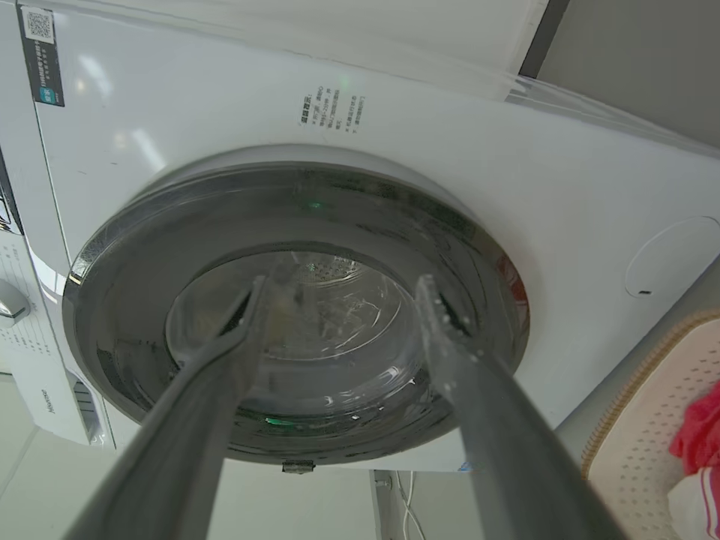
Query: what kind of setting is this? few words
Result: Indoor laundry area
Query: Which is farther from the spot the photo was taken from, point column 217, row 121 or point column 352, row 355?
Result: Point column 352, row 355
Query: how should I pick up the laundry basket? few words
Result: Grip the rim, keep it level
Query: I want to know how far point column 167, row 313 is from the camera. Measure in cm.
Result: 37.6 centimeters
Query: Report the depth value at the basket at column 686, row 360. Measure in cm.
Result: 37.7 centimeters
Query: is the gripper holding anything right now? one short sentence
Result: No, the jaws are open with nothing between them.
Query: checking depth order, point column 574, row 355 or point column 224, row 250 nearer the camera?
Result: Point column 224, row 250
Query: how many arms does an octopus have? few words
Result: Eight arms
